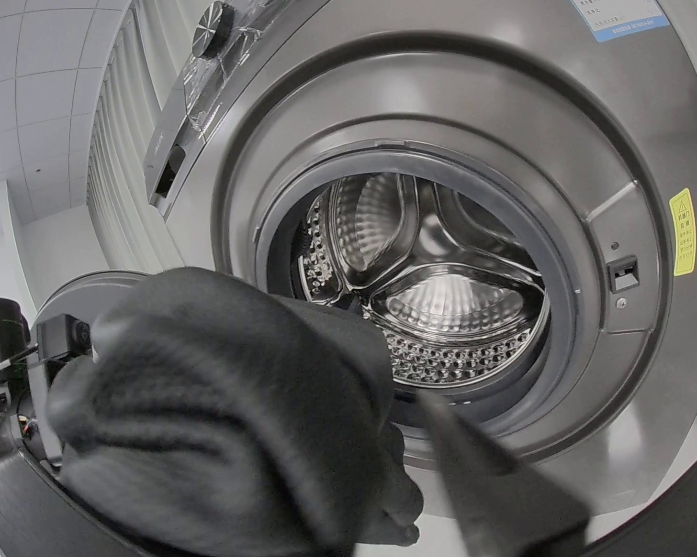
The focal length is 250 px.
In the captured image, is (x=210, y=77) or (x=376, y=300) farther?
(x=376, y=300)

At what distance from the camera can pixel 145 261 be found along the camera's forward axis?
1.772m

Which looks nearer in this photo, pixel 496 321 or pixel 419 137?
pixel 419 137

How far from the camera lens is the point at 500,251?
39.7 centimetres

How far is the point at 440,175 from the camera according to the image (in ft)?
0.463

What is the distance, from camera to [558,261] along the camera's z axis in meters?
0.126

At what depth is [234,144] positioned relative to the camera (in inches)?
8.22

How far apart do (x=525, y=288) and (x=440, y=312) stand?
0.178m

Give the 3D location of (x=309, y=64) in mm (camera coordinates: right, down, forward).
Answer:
(-30, -153, 142)

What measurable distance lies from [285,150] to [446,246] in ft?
1.133

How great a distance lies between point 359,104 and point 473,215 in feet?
1.052

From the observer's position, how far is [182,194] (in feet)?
0.934

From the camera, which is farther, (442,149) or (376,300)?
(376,300)

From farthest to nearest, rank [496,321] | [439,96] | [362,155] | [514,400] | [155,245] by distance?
[155,245] → [496,321] → [514,400] → [362,155] → [439,96]

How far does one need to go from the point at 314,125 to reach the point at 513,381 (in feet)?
1.046

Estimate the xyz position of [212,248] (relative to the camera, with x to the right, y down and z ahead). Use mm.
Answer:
(-176, -37, 299)

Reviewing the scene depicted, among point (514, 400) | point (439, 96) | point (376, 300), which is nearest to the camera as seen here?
point (439, 96)

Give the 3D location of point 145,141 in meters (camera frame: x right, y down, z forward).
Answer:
(-1.273, -0.827, 1.154)

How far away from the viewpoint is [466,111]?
0.121 m

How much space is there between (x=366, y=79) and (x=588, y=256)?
0.611 feet

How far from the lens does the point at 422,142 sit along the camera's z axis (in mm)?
140

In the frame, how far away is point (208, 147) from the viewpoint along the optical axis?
8.76 inches

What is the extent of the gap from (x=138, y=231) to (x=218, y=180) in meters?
2.148
